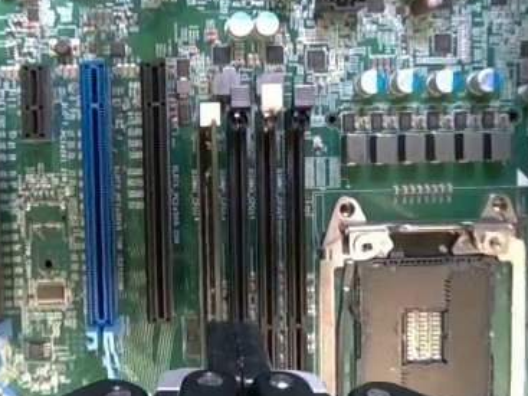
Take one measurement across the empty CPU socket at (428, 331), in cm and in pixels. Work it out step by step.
Real size ≈ 4.9 cm
Edge pixels: (358, 330), (489, 333)
Apparent size = √((489 - 358)² + (333 - 330)²) = 131 px
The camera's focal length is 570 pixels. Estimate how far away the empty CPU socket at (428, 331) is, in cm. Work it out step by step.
Depth = focal length · real size / apparent size = 570 · 4.9 / 131 = 21.3 cm
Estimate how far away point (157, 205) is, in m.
0.20
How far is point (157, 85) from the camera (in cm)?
19.8
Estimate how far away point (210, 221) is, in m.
0.20
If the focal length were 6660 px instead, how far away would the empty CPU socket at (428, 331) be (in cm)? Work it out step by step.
Depth = focal length · real size / apparent size = 6660 · 4.9 / 131 = 249.1 cm
